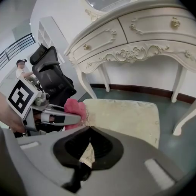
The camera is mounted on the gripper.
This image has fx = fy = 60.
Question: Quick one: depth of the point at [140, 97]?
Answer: 68.1 centimeters

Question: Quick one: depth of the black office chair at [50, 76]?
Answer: 60.0 centimeters

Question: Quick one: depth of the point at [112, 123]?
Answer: 17.0 centimeters

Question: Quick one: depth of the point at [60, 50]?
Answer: 71.0 centimeters

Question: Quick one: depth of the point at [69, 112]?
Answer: 15.2 centimeters

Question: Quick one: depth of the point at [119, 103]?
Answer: 21.4 centimeters

